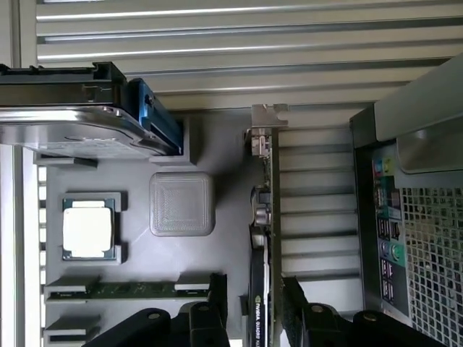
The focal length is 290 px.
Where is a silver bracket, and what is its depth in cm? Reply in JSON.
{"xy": [269, 118], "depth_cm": 14.7}
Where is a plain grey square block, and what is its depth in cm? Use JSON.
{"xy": [181, 204], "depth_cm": 12.5}
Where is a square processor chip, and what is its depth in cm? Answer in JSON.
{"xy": [87, 228], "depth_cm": 24.9}
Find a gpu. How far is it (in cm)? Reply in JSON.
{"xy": [265, 220], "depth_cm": 19.1}
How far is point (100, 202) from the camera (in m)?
0.25
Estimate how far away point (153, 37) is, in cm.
27.9
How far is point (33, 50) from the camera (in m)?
0.28
